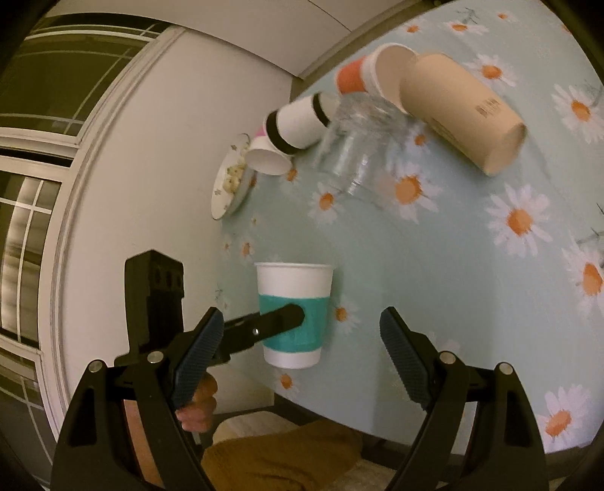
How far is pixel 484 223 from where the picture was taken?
0.419 ft

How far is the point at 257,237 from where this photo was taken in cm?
39.2

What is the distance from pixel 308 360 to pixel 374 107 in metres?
0.225

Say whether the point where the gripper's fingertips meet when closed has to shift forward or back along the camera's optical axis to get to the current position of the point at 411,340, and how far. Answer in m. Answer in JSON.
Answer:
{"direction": "back", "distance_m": 0.048}

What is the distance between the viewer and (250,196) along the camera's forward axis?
17.55 inches

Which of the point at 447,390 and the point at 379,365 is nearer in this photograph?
the point at 447,390

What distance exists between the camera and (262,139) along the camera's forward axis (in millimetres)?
302

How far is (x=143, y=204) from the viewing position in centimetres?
65.3

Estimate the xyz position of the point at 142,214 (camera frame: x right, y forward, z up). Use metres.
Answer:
(-0.532, 0.648, 0.124)

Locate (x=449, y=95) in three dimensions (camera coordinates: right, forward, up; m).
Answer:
(0.098, 0.102, 0.102)

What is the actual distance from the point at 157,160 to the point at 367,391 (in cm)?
91.1

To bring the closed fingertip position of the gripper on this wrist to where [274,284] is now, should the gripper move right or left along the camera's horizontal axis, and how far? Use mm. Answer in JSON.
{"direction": "left", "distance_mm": 21}

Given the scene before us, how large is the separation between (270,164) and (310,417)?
74.9 centimetres

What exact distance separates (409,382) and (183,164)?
0.927m

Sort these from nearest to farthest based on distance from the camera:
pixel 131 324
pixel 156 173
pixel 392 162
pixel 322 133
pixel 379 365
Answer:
1. pixel 131 324
2. pixel 379 365
3. pixel 392 162
4. pixel 322 133
5. pixel 156 173

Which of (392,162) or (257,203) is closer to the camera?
(392,162)

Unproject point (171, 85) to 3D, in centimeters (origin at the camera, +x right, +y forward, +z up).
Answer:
(-58.2, 73.3, 75.6)

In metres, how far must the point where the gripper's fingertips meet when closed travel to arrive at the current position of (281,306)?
0.049

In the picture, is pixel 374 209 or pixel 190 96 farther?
pixel 190 96

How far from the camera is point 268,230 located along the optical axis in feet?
1.205

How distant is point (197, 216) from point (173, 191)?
0.443 ft

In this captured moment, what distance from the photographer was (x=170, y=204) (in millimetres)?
719

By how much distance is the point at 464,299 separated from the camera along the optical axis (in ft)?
0.437

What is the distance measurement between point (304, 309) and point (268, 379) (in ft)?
0.609

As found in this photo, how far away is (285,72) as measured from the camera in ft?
4.046

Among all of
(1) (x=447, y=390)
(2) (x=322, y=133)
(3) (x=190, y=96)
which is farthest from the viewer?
(3) (x=190, y=96)

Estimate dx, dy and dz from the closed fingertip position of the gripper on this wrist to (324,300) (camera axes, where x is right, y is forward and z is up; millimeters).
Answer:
(20, 67, -6)
